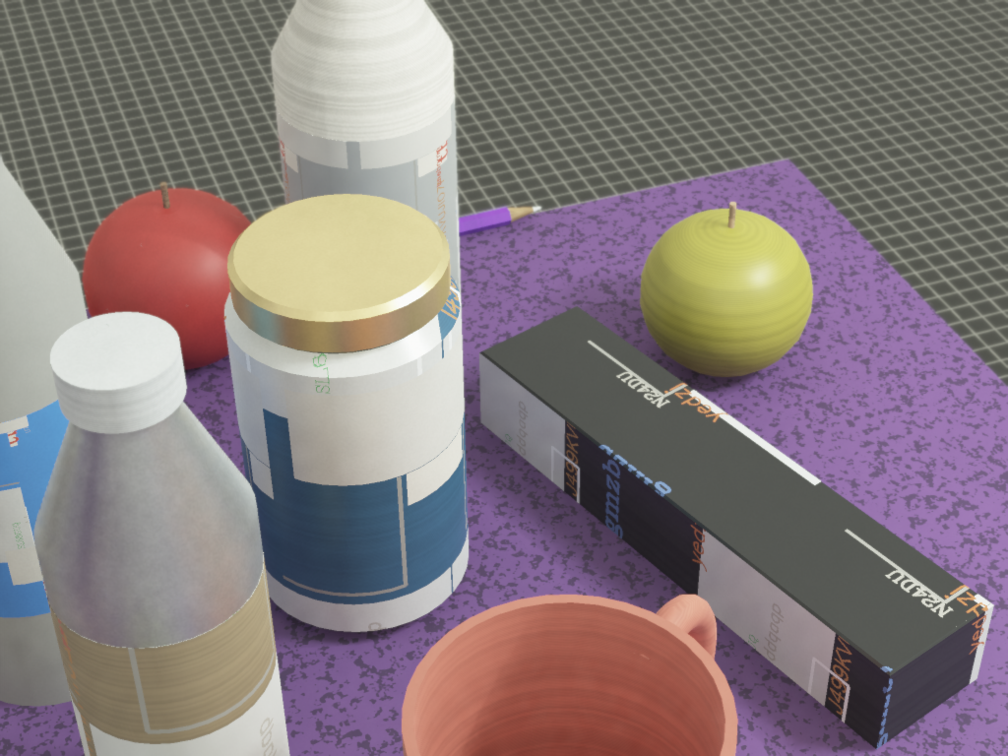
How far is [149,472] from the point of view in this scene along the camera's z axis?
16.51 inches

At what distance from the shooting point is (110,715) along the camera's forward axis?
45.6 centimetres

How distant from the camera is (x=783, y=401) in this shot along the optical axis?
677 millimetres

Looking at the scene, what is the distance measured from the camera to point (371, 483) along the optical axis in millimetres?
538

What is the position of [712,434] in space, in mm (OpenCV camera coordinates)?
(71, 19, 608)

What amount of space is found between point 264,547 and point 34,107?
69.23 inches

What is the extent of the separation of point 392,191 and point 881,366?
0.21 metres

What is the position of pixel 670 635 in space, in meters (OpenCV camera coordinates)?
(0.043, 0.067, 0.458)

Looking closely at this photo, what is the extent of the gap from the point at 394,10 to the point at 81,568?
0.856ft

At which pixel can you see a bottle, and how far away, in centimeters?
[154,558], 42.5 centimeters

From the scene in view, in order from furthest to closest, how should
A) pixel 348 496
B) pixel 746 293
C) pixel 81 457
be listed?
pixel 746 293, pixel 348 496, pixel 81 457

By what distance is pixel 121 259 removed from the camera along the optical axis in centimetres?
65.6

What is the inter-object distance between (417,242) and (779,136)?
166.8cm

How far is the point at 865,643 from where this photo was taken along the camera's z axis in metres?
0.53

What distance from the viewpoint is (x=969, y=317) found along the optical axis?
1848 millimetres

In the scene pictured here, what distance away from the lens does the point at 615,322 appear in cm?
71.8

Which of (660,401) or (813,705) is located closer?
(813,705)

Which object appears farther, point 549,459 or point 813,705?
point 549,459
